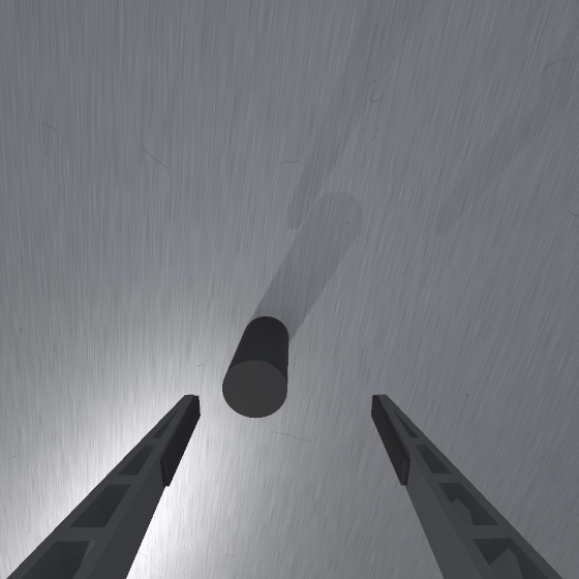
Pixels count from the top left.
the cylinder at <258, 369> less than 30 millimeters from the end effector fingertips
Write 1 for yes and 0 for no.
1
Left or right: where is the surface at <353, 212> relative to the jaws?
Right.
What's the remaining forward stroke to the surface at <383, 514>?
55 millimeters.
